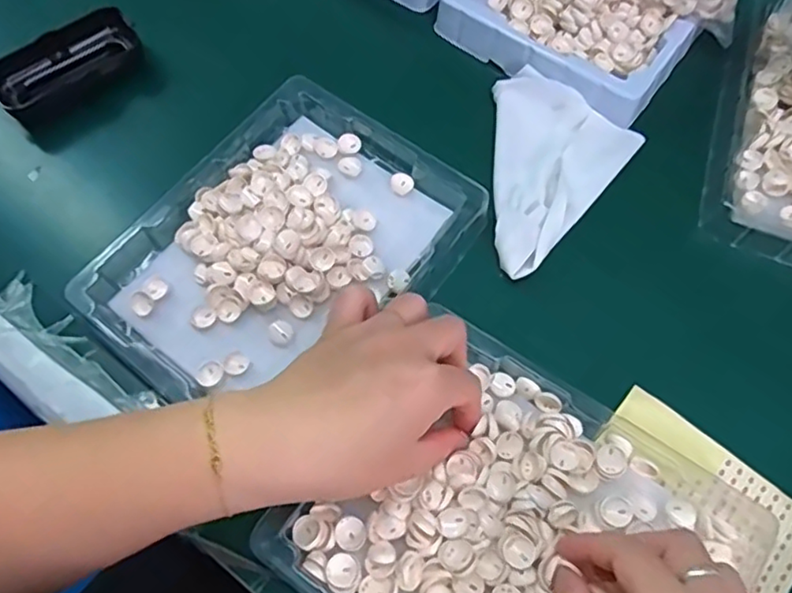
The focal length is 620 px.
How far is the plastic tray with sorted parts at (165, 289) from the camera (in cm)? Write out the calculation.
Opposite edges: (148, 385), (410, 142)
Real size ≈ 22.6 cm
Size in pixels = √((410 − 148)² + (385 − 142)²) = 357 px
Distance = focal length × real size ÷ size in pixels = 620 × 22.6 ÷ 357 = 39.2 cm
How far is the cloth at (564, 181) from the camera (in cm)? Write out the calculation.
Opposite edges: (636, 132), (510, 279)
Real size ≈ 13.4 cm
Size in pixels = √((636 − 510)² + (279 − 132)²) = 194 px
Distance = focal length × real size ÷ size in pixels = 620 × 13.4 ÷ 194 = 42.8 cm
